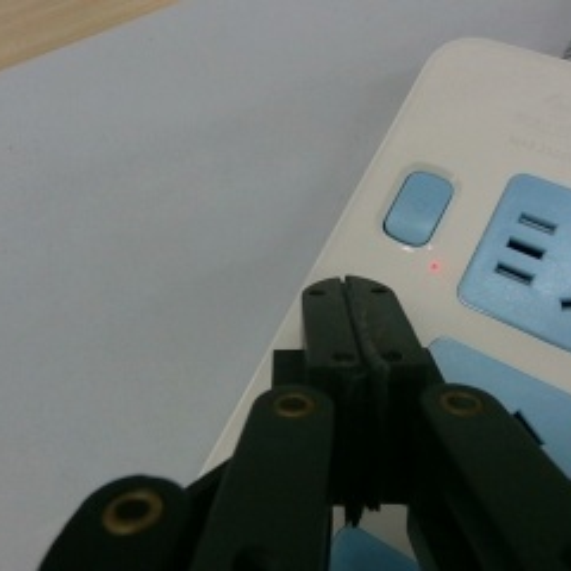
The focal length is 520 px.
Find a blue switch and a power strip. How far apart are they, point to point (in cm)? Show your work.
Blue switch: at (417, 208), depth ≈ 11.8 cm
Power strip: at (562, 227), depth ≈ 11.0 cm
Gap in the image plane ≈ 3.0 cm
Depth gap = 11.8 − 11.0 = 0.8 cm
Total distance = √(gap in the image plane² + depth gap²) = √(3.0² + 0.8²) = 3.1 cm
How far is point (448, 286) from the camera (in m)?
0.111
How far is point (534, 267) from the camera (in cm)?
10.8
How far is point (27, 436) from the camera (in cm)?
15.0
